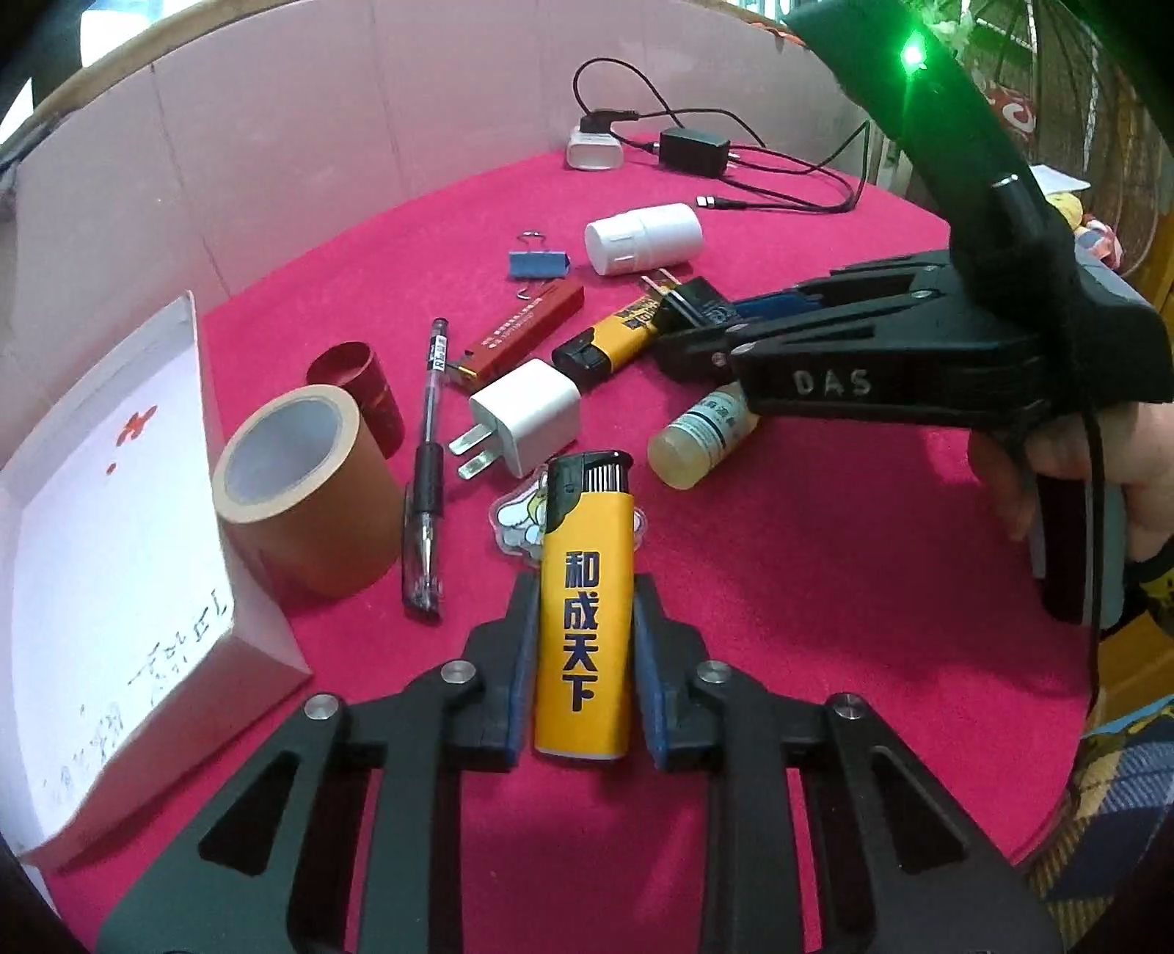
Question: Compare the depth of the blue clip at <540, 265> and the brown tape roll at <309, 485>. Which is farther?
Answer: blue clip

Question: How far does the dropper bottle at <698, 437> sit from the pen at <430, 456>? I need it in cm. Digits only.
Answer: 9.0

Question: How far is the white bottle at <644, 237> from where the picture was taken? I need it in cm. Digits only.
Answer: 21.2

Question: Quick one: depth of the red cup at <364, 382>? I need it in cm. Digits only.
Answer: 13.7

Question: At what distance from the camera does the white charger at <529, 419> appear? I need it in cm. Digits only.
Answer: 13.8

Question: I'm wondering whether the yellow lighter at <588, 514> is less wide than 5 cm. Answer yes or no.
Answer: Yes

